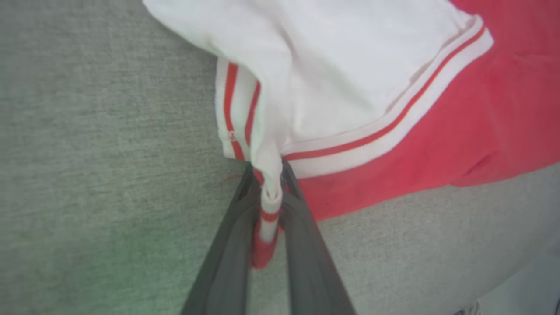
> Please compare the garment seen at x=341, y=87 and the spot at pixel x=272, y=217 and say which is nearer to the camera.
The spot at pixel x=272, y=217
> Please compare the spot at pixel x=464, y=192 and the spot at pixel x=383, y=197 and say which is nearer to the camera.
The spot at pixel x=383, y=197
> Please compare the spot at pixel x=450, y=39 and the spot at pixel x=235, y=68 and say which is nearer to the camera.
The spot at pixel x=235, y=68
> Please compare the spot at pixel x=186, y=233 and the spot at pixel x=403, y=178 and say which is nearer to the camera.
The spot at pixel x=186, y=233
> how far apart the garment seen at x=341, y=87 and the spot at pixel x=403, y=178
6.3 centimetres
